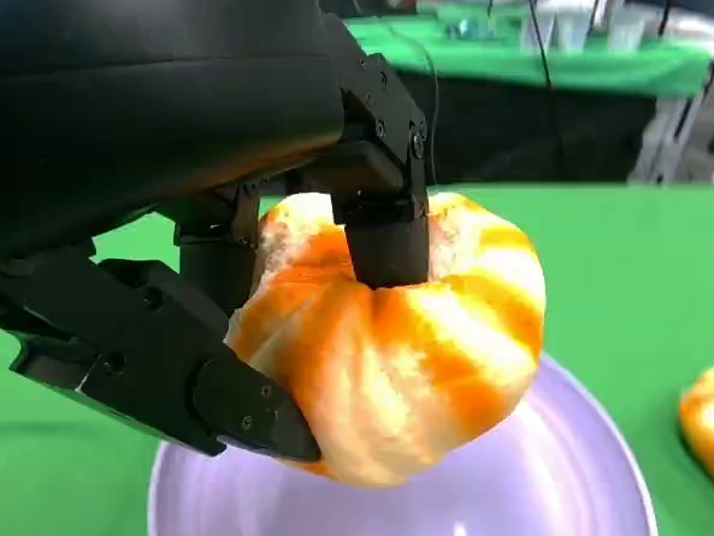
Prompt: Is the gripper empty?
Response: No, it is holding a bread-like item.

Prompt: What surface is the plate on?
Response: It is on a table with a bright green surface.

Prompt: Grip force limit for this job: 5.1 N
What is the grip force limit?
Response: The grip force limit is 5.1 N.

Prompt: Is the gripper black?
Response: Yes, it's black.

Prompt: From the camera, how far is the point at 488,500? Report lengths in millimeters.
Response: about 200 mm

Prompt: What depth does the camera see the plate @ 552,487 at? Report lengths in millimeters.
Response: about 204 mm

